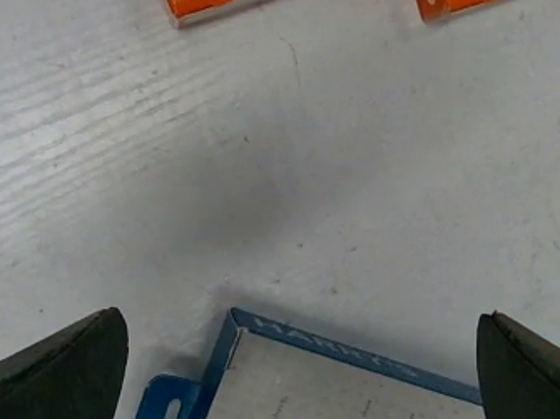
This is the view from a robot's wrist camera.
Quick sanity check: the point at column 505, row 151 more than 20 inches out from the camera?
no

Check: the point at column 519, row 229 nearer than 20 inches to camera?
yes

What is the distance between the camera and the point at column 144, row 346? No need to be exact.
About 11 inches from the camera.

